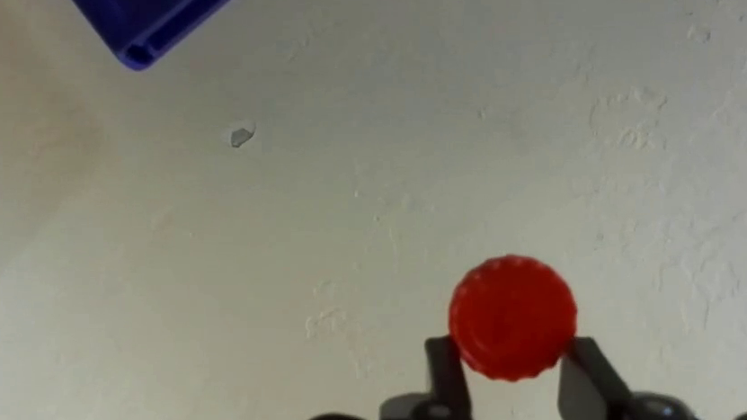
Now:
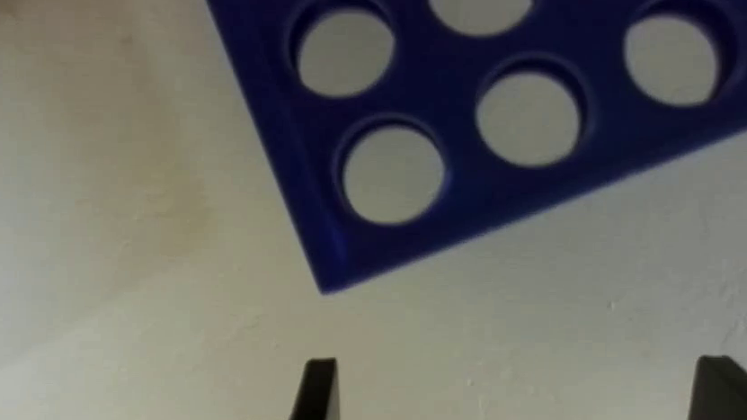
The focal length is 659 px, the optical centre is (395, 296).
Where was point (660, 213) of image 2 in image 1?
[503, 17]
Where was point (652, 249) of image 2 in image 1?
[504, 52]
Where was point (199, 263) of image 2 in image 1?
[101, 179]
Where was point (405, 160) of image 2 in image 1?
[261, 32]
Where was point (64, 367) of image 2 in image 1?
[8, 308]
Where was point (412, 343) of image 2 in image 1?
[314, 198]
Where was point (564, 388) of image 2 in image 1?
[460, 201]
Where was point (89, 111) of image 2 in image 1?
out of view
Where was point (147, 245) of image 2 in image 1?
[50, 176]
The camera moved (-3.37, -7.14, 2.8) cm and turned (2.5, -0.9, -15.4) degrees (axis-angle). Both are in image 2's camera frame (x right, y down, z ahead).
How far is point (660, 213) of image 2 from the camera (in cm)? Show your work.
Match in image 1: (503, 17)
Lens distortion: small
Corrected for the turn = (503, 17) rotated by (-2.5, 0.9, 15.4) degrees = (577, 88)
Parallax in y = 88 - 213 = -125 px
Pixels from centre = 88 - 296 = -208 px
Depth = (focal length * move down - pixels from centre * move ahead) / parallax = (659 * (-7.14) - (-208) * 2.8) / (-125) = (-4705.26 - (-582.4)) / (-125) = -4122.86 / (-125) = 33.0 cm
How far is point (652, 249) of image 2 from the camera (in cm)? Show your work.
Match in image 1: (504, 52)
Lens distortion: small
Corrected for the turn = (504, 52) rotated by (-2.5, 0.9, 15.4) degrees = (569, 122)
Parallax in y = 122 - 249 = -127 px
Pixels from centre = 122 - 296 = -174 px
Depth = (focal length * move down - pixels from centre * move ahead) / parallax = (659 * (-7.14) - (-174) * 2.8) / (-127) = (-4705.26 - (-487.2)) / (-127) = -4218.06 / (-127) = 33.2 cm
